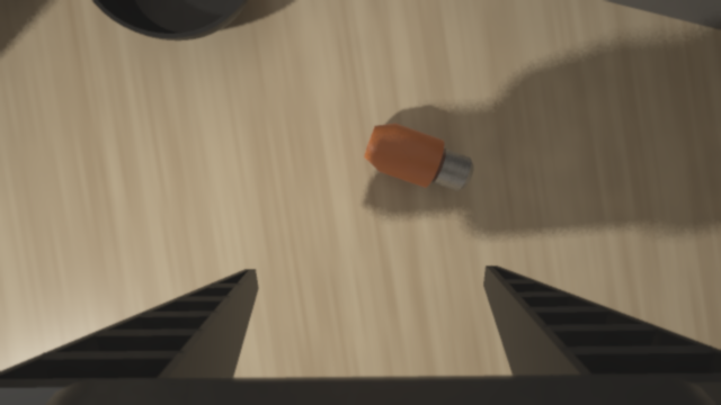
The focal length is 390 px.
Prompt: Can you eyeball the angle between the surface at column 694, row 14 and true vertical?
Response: Around 0°.

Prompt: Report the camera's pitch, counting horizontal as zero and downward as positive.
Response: Around 86°.

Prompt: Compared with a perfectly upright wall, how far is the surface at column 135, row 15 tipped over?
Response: Around 28°.

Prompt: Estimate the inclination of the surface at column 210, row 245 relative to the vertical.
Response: Around 90°.

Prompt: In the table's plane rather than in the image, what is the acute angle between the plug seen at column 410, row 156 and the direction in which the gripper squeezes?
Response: Around 20°.

